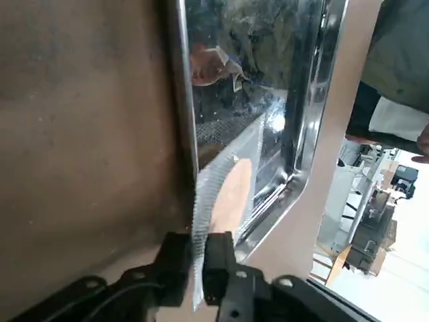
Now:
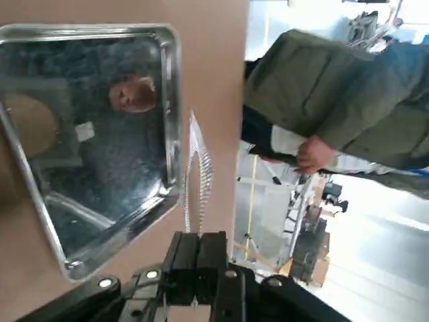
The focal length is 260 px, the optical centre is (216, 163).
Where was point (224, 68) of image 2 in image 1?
[361, 18]
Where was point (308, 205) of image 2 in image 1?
[375, 190]
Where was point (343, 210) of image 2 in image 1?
[407, 197]
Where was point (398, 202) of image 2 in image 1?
out of view
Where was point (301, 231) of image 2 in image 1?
[363, 217]
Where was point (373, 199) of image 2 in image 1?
out of view
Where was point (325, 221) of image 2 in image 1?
[392, 207]
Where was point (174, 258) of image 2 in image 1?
on the gripper
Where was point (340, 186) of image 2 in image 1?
[416, 170]
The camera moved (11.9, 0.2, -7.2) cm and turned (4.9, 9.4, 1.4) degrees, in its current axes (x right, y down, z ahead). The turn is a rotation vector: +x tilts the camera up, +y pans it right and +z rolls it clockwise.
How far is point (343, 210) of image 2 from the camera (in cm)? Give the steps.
In image 1: (407, 197)
Lens distortion: small
Without the rotation = (407, 197) rotated by (-4.9, -9.4, -1.4) degrees = (351, 212)
Shift in x = 351 - 343 = 8 px, too small to triangulate
Depth ≈ 462.2 cm
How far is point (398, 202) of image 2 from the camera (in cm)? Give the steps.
In image 1: out of view, so can't triangulate
Depth ≈ 498.2 cm
